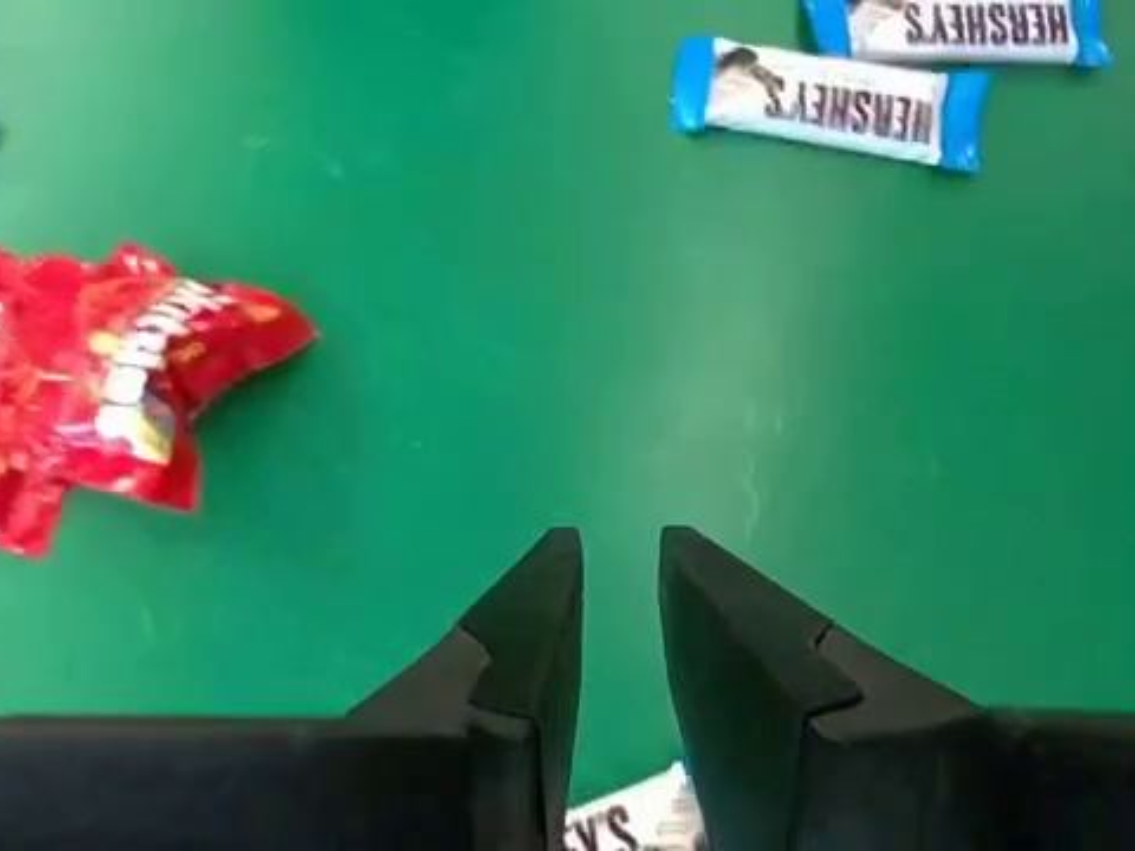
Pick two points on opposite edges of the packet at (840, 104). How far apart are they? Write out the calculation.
Actual span ≈ 9.4 cm
Endpoints: (676, 83), (980, 122)
Span in the image = √((980 - 676)² + (122 - 83)²) = 306 px
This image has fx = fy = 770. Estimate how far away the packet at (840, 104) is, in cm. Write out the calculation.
Depth = focal length · actual span / span in the image = 770 · 9.4 / 306 = 23.7 cm
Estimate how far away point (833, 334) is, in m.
0.221
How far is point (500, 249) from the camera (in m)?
0.229
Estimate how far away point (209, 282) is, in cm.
21.2
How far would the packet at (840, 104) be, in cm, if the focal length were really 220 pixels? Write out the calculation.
Depth = focal length · actual span / span in the image = 220 · 9.4 / 306 = 6.8 cm
